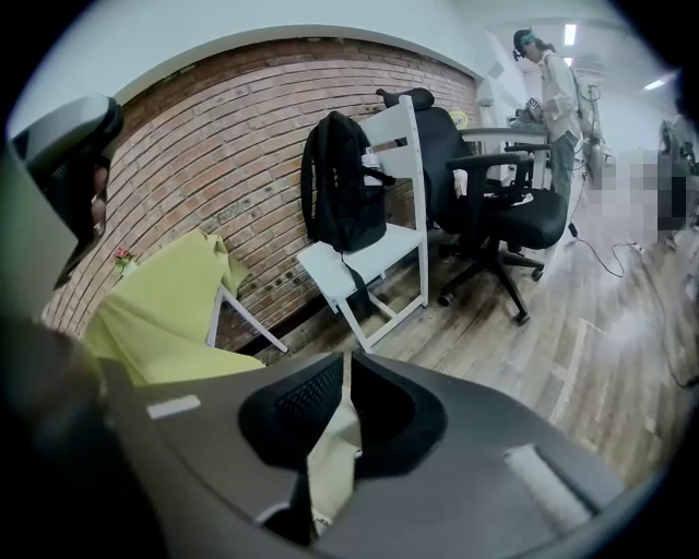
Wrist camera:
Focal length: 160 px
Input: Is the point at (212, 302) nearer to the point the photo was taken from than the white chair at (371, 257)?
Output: yes
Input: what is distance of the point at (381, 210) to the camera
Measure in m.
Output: around 0.533 m
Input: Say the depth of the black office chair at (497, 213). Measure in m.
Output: around 0.424 m
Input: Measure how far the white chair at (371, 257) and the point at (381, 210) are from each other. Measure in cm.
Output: around 16.6 cm
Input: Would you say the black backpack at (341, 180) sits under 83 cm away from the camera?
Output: yes
